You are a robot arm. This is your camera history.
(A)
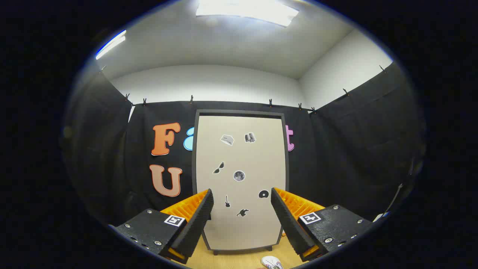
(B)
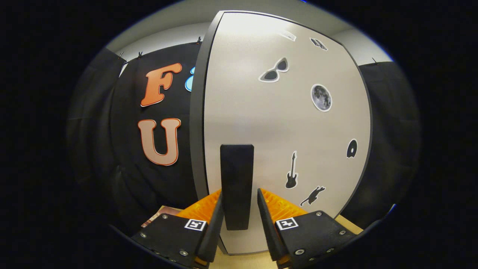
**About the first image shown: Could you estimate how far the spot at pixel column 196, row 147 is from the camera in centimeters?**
Roughly 45 cm.

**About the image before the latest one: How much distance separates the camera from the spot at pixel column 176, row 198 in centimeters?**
Roughly 83 cm.

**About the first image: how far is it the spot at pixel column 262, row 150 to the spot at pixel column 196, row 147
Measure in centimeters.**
Roughly 26 cm.

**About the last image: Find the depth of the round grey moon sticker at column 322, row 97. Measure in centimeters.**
Roughly 15 cm.

